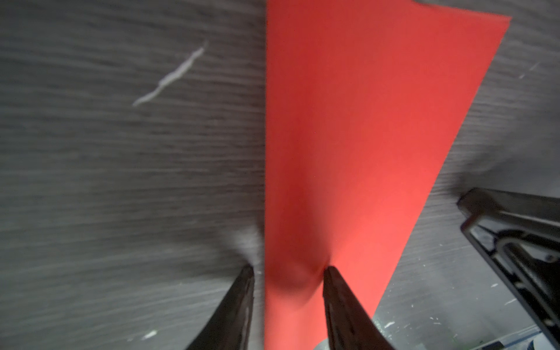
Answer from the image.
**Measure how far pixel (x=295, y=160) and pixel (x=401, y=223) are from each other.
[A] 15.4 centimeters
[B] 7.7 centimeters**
B

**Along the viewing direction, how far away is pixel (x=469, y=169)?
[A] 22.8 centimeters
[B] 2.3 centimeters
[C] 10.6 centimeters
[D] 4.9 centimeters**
C

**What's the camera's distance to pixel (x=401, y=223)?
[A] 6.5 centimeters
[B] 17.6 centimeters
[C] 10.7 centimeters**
C

